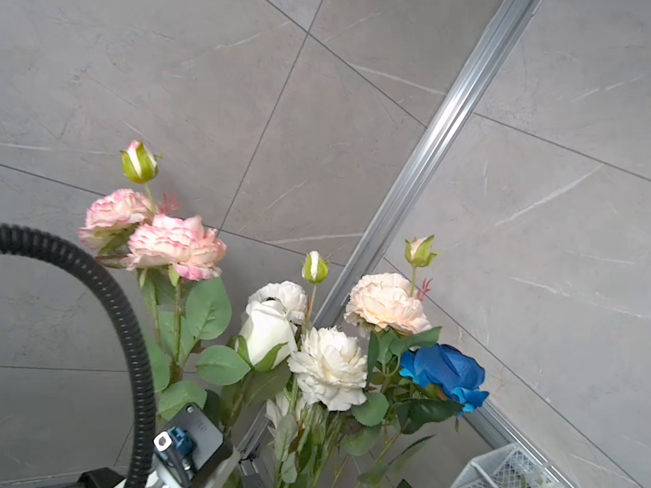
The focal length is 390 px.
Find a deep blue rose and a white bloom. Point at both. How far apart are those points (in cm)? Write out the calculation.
Deep blue rose: pixel (441, 365), depth ~ 33.9 cm
White bloom: pixel (328, 365), depth ~ 32.2 cm
Difference in the image plane ~ 10.0 cm
Depth difference = 33.9 - 32.2 = 1.7 cm
Distance = sqrt(difference in the image plane**2 + depth difference**2) = sqrt(10.0**2 + 1.7**2) = 10.1 cm
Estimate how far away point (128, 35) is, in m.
0.382
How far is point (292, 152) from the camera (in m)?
0.536
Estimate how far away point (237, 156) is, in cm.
50.2
